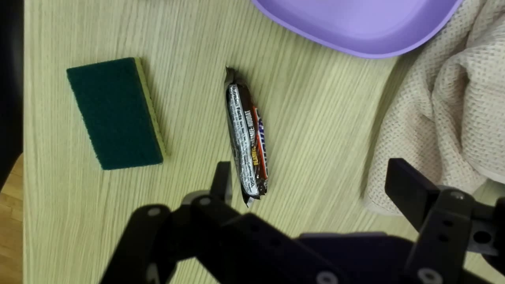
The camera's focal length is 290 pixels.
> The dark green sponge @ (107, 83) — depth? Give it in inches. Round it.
11 inches
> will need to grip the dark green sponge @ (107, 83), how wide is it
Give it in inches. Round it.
3 inches
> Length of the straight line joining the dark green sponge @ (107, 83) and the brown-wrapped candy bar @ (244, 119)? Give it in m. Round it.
0.14 meters
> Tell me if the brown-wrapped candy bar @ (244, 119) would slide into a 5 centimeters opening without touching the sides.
yes
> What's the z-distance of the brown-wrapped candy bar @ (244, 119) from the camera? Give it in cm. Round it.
27 centimeters
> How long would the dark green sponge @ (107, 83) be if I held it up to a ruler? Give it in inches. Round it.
4 inches
